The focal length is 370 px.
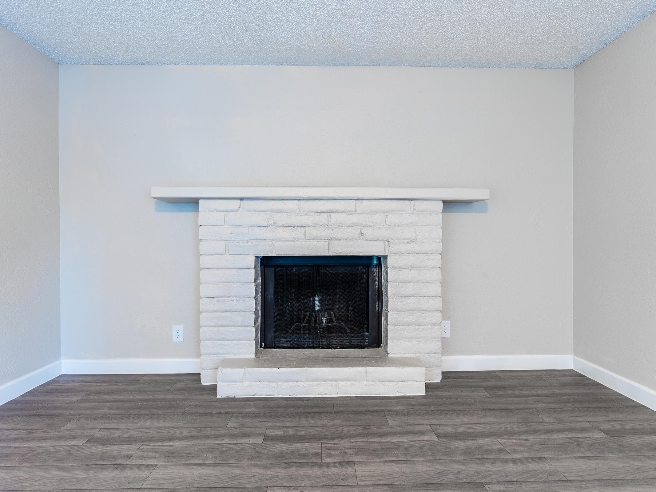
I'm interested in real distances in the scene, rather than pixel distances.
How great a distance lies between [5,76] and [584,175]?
3.57 m

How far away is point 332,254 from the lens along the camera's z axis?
2.37 m

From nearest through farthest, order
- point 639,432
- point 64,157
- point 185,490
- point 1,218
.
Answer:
point 185,490 < point 639,432 < point 1,218 < point 64,157

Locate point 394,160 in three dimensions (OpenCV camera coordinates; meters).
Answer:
(0.45, -0.58, 2.50)

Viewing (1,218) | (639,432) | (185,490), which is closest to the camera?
(185,490)

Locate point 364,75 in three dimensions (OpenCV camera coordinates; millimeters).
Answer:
(244, -1149, 2484)

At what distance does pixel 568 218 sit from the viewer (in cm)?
255

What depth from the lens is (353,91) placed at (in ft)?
8.16

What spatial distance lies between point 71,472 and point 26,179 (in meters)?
1.71

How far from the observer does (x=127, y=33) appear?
210 centimetres

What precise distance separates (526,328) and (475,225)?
796 mm

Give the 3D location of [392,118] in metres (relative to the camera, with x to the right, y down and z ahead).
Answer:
(0.44, -0.86, 2.50)

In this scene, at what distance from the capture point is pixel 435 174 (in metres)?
2.52

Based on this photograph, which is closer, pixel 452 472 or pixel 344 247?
pixel 452 472

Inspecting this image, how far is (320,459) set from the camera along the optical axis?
4.88 ft

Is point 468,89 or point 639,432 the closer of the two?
point 639,432

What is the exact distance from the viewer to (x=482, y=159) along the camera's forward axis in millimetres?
2527

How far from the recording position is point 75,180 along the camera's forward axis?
8.08ft

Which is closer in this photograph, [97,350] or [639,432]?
[639,432]

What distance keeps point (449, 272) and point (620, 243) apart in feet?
3.19

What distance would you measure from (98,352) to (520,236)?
2.97 meters

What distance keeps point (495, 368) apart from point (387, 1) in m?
2.33

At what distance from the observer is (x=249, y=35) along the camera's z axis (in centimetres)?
212
